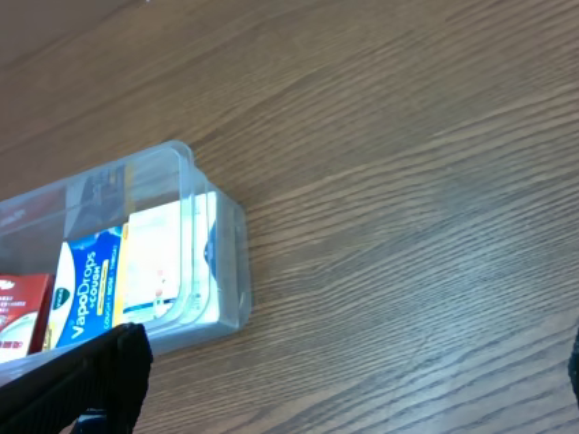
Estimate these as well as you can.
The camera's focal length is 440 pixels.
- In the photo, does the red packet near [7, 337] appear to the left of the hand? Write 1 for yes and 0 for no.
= 1
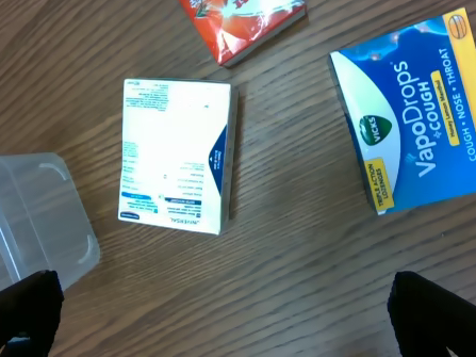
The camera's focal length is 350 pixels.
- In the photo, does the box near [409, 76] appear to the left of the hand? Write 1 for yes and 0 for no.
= 0
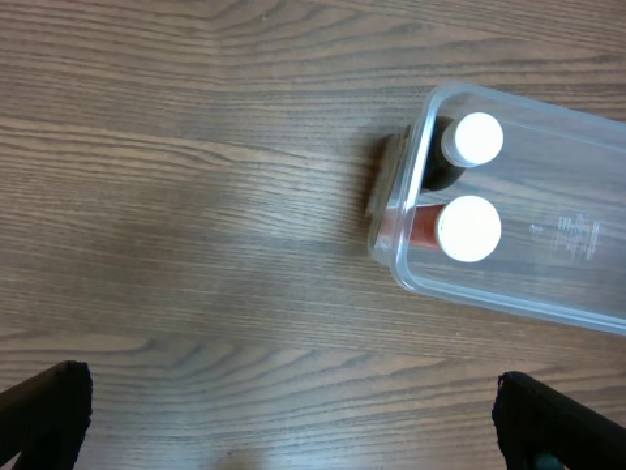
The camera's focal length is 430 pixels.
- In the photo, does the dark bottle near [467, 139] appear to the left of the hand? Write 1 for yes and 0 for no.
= 0
